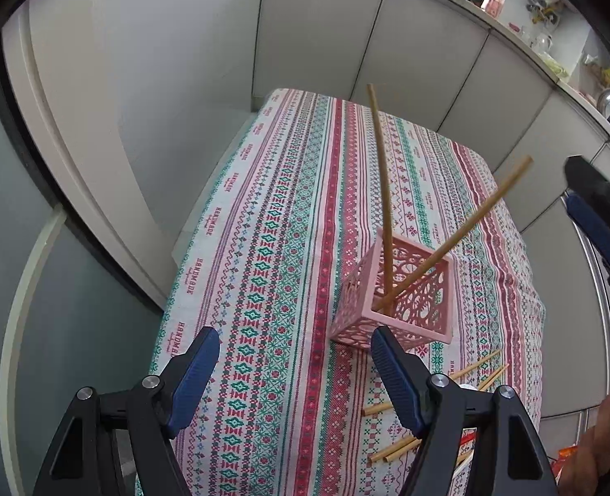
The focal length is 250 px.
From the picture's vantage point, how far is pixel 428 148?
1.623 feet

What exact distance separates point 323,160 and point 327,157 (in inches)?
0.42

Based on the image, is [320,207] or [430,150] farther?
[430,150]

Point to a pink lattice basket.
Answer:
(403, 311)

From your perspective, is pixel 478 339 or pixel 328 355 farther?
pixel 478 339

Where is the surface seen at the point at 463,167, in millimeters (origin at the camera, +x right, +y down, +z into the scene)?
(378, -196, 493)

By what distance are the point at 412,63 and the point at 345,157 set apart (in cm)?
70.0

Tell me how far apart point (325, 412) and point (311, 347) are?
6.8cm

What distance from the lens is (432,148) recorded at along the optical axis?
0.50 metres

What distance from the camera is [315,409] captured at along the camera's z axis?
0.20 meters

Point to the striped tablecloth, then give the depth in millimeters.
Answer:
(287,233), 297 millimeters

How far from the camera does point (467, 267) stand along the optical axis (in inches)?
12.88

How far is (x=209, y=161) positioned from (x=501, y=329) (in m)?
0.85

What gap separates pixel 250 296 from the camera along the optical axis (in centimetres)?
25.0

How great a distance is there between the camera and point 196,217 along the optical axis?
69.3cm

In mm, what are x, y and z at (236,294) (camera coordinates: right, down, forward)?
(-70, 47, 248)

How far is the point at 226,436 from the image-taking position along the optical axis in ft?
0.57

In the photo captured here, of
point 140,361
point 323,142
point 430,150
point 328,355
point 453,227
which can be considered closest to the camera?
point 328,355

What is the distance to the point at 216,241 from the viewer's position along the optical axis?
27.3 cm
